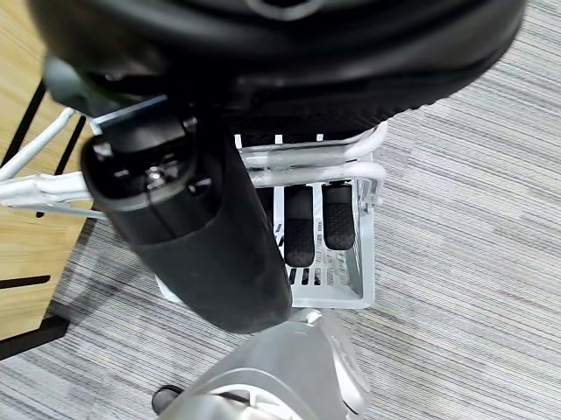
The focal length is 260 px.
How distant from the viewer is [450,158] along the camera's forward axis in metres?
0.659

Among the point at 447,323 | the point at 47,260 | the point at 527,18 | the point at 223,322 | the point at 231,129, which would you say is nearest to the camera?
the point at 231,129

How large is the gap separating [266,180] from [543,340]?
0.840m

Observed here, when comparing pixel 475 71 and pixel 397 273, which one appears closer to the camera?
pixel 475 71

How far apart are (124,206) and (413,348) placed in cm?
71.9

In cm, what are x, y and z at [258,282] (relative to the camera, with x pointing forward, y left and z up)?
(8.1, 0.6, -2.0)

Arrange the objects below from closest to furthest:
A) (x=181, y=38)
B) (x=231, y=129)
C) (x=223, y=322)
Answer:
1. (x=181, y=38)
2. (x=231, y=129)
3. (x=223, y=322)

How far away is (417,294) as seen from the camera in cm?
62.3

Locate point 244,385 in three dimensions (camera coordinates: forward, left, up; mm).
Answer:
(148, 19, -94)

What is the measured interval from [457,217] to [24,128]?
0.861 m

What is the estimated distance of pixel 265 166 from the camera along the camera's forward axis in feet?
0.364

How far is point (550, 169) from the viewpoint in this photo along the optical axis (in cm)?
64.8

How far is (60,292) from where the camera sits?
650 mm

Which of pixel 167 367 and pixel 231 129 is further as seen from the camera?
pixel 167 367

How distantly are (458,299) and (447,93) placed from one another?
0.710 metres

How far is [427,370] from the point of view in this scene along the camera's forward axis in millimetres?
602

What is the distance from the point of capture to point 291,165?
112mm

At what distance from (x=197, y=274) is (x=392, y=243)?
0.644 metres

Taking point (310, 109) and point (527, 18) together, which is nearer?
point (310, 109)

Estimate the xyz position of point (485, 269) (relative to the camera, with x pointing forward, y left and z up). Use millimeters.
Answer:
(625, -487, -122)

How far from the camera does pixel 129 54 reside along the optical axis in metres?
0.045

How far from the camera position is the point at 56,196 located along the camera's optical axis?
0.133 metres

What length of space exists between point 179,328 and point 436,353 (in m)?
0.600
